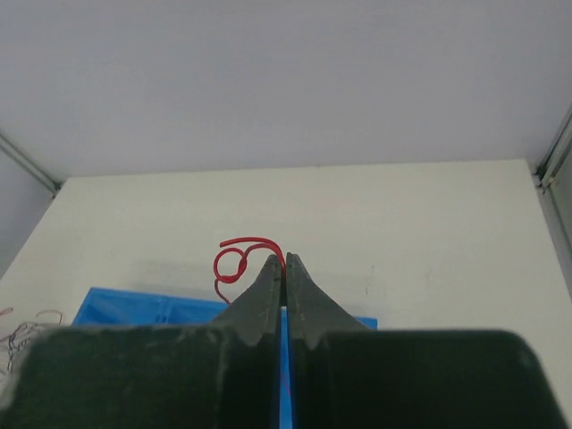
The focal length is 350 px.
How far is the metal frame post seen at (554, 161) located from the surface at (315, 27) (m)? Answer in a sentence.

It comes to 0.494 m.

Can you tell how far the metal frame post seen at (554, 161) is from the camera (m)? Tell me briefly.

0.631 m or so.

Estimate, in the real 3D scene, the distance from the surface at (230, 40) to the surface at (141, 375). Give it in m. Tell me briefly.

About 0.617 m, straight-line.

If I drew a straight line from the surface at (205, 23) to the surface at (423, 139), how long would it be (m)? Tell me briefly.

Just about 0.439 m.

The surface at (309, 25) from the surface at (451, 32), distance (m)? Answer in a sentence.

My estimate is 0.207 m.

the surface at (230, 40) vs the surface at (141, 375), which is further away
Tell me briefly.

Probably the surface at (230, 40).

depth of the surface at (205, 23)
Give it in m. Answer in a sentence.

I'd say 0.545 m.

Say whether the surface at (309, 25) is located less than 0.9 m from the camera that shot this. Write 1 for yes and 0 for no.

1

